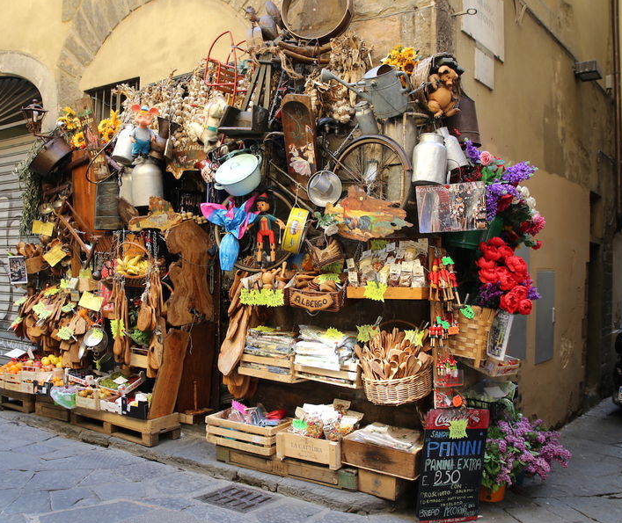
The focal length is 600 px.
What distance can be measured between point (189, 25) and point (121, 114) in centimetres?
120

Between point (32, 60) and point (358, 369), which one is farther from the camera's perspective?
point (32, 60)

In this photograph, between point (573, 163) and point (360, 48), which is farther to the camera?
point (573, 163)

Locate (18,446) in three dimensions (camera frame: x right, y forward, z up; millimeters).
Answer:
(-2766, 5755, -1749)

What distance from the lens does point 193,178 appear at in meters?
5.96

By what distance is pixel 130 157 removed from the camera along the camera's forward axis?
5803 mm

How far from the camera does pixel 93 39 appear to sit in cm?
738

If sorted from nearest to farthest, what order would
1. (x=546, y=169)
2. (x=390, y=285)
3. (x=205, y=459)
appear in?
(x=390, y=285) → (x=205, y=459) → (x=546, y=169)

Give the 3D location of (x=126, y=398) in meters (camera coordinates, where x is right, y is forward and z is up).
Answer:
(-1.71, 5.62, -1.27)

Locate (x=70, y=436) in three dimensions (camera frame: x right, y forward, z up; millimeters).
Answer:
(-2386, 6026, -1739)

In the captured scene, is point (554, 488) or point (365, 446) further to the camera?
point (554, 488)

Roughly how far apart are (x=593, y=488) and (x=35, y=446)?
5101mm

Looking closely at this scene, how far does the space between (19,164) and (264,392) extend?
481 centimetres

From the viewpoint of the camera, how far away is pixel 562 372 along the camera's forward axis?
23.3 feet

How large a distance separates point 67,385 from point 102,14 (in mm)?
4408

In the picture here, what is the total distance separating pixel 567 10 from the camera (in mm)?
7323

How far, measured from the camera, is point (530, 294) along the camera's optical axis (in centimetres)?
441

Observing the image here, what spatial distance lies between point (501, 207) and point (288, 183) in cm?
179

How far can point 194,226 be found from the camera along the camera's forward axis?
5.62m

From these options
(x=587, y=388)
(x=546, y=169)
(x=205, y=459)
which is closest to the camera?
(x=205, y=459)

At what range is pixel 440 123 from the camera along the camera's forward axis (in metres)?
4.58

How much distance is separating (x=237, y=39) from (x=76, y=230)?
286 cm

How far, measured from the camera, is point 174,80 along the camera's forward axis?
6.35 meters
